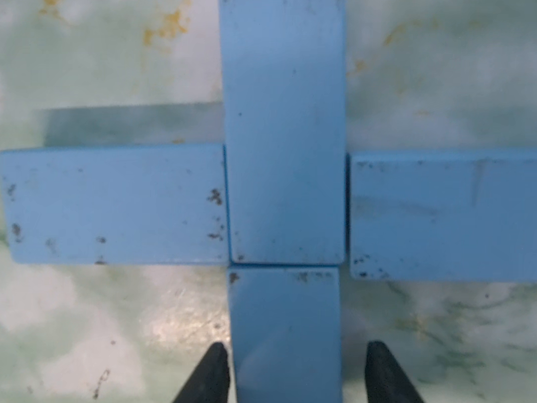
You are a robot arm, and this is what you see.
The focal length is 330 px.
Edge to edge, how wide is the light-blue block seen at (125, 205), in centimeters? 2.9 cm.
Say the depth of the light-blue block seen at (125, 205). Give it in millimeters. 87 mm.
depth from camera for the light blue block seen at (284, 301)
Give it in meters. 0.084 m.
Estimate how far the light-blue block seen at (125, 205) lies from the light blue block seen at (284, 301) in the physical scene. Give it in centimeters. 4.7 cm.
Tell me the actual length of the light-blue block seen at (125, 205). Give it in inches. 2.3 in.
